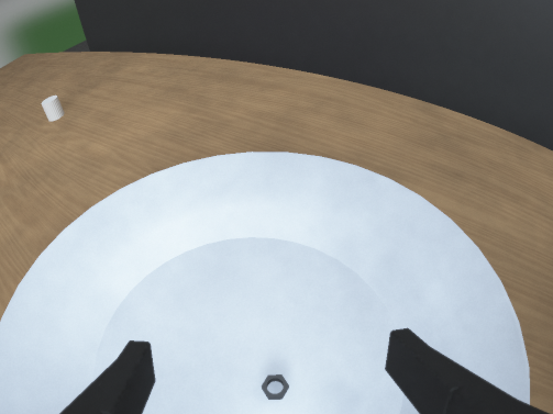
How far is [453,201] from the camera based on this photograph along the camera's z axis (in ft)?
0.656

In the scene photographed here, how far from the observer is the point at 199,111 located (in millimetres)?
295

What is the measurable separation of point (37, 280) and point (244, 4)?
1.969 feet

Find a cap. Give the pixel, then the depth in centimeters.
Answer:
(53, 108), 31.0 centimeters

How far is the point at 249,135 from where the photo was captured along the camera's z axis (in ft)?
0.853

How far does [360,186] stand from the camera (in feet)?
0.601

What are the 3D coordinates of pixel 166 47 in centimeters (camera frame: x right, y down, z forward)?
(-26.5, -40.1, 73.1)

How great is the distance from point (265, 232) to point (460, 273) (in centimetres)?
10.4

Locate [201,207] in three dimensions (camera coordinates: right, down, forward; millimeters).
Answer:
(-43, 0, 188)

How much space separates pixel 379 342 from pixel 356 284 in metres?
0.031

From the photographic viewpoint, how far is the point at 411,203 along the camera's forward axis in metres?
0.169

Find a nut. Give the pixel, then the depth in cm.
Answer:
[273,379], 12.2 cm

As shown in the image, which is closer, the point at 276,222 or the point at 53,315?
the point at 53,315

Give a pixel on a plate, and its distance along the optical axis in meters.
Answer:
[251, 312], 0.148 meters

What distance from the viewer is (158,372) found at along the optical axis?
126 mm

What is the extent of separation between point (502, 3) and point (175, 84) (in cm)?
46.1

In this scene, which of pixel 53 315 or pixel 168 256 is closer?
pixel 53 315

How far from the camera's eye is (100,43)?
84.7 cm

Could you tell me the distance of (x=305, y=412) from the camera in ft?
0.376
